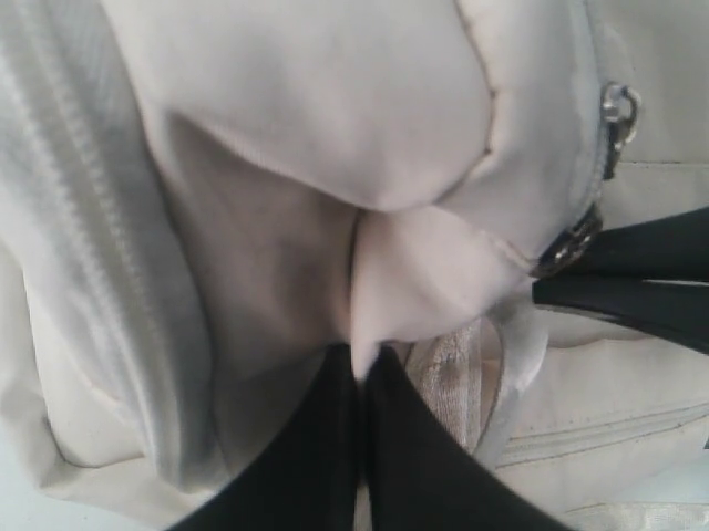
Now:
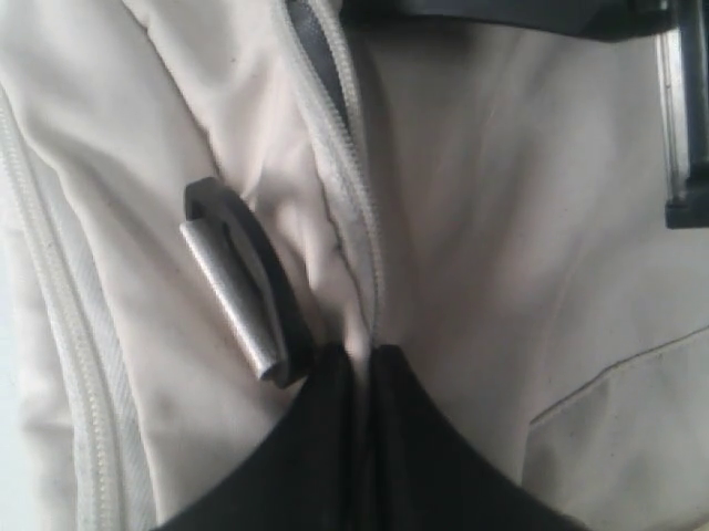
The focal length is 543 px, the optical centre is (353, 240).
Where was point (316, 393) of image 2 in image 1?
on the gripper
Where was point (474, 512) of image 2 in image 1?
on the gripper
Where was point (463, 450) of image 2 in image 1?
on the gripper
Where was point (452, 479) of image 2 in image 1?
on the gripper
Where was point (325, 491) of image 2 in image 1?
on the gripper
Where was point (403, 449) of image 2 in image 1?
on the gripper
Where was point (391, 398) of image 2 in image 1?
on the gripper
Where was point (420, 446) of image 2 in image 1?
on the gripper
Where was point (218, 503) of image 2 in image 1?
on the gripper
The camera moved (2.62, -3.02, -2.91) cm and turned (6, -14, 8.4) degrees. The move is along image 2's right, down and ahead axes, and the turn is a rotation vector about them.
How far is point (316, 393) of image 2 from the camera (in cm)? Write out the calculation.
In image 1: it moves with the camera, so can't triangulate
Estimated depth ≈ 9.4 cm
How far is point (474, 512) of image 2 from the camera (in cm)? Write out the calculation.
In image 1: it moves with the camera, so can't triangulate
Estimated depth ≈ 6.2 cm
